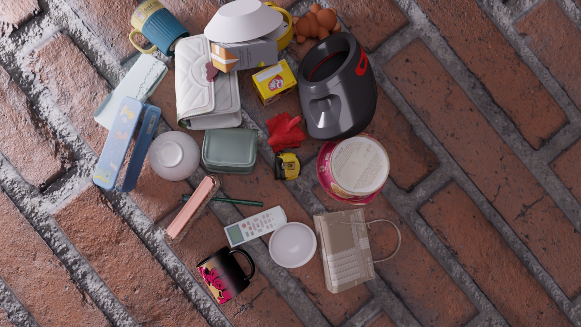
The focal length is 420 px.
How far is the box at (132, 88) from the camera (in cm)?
96.2
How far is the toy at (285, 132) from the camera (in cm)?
94.1
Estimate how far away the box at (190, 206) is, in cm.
95.0
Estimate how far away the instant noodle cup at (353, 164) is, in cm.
96.8
